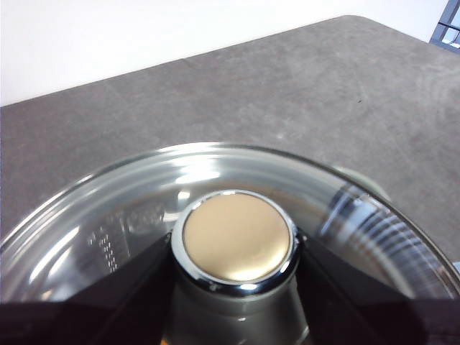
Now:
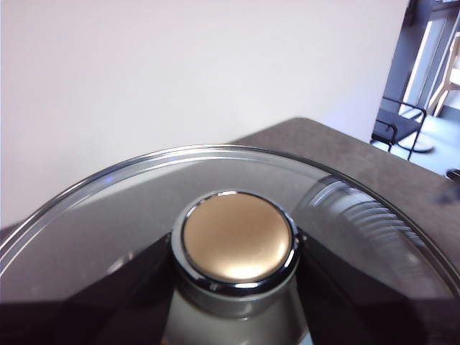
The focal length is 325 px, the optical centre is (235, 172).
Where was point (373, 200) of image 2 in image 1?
moved
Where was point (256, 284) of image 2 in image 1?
moved
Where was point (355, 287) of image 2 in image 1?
on the gripper
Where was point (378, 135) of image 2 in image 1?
hidden
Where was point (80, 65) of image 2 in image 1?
out of view
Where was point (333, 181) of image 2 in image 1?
moved
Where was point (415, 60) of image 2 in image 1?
out of view
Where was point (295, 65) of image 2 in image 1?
out of view
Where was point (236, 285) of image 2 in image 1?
moved
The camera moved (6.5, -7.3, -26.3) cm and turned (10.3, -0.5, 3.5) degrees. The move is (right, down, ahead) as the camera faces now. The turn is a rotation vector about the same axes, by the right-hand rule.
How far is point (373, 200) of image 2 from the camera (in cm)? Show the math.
Match in image 1: it moved, so can't triangulate
Depth ≈ 18.0 cm
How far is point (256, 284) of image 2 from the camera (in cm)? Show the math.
Match in image 1: it moved, so can't triangulate
Depth ≈ 8.9 cm
